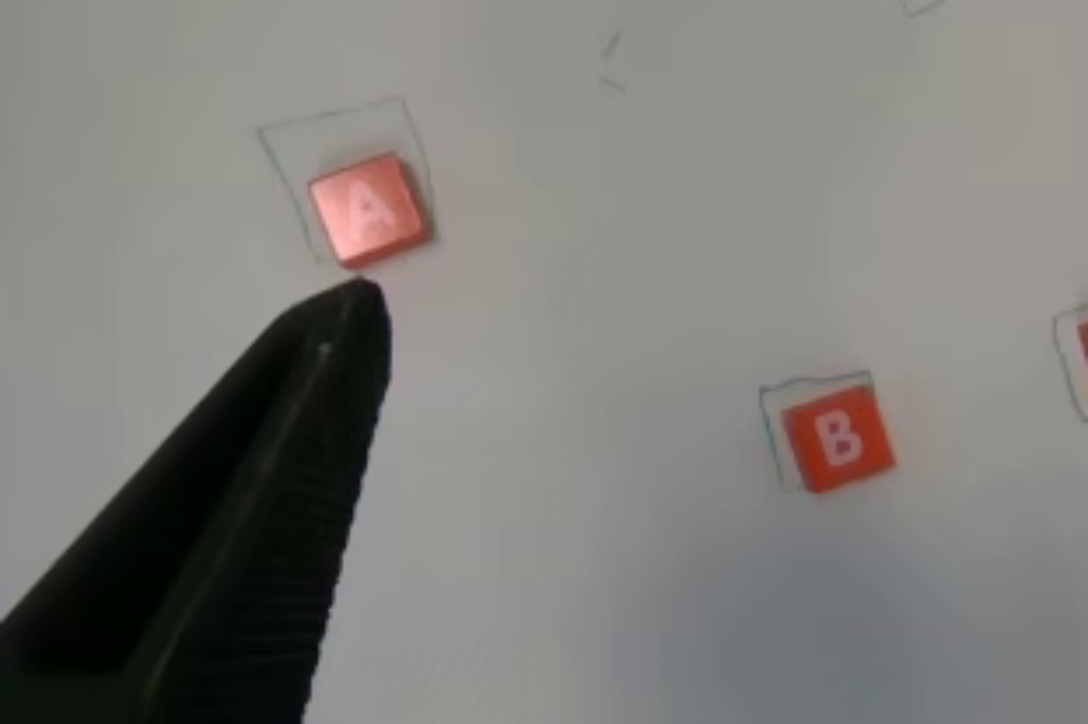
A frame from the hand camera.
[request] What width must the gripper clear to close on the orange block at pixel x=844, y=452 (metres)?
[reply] Just about 0.031 m.
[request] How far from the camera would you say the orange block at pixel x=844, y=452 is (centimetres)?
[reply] Approximately 37.9 cm.
